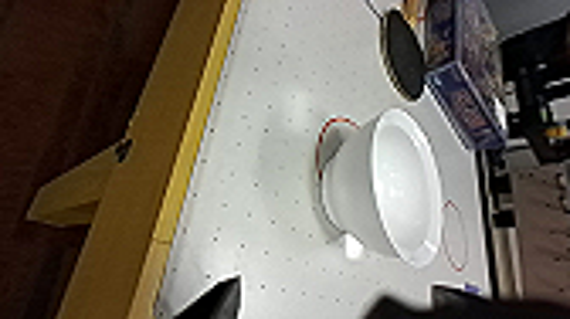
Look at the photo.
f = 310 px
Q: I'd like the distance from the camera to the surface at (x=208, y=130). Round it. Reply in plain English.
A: Seen from the camera, the surface at (x=208, y=130) lies at a depth of 24 cm.
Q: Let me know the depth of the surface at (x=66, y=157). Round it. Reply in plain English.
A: Relative to the camera, the surface at (x=66, y=157) sits at a depth of 82 cm.
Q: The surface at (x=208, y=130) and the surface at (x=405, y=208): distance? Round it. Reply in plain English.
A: Between the surface at (x=208, y=130) and the surface at (x=405, y=208), the distance is 24 cm.
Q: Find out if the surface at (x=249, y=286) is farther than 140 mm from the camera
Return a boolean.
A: True
